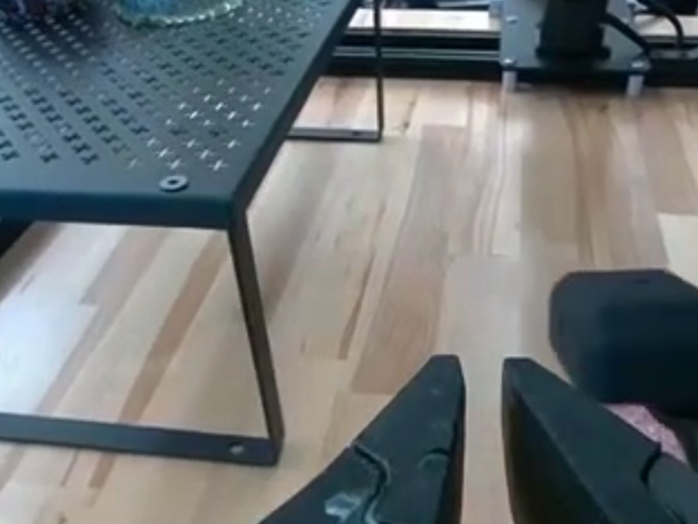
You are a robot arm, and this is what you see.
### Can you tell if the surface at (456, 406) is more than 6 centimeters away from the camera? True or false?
True.

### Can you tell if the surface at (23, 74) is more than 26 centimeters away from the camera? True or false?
True.

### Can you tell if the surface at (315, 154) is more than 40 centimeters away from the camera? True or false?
True.

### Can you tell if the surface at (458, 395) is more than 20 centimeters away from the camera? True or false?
False.

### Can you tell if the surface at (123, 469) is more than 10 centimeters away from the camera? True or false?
True.

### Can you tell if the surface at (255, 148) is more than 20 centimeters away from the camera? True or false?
True.

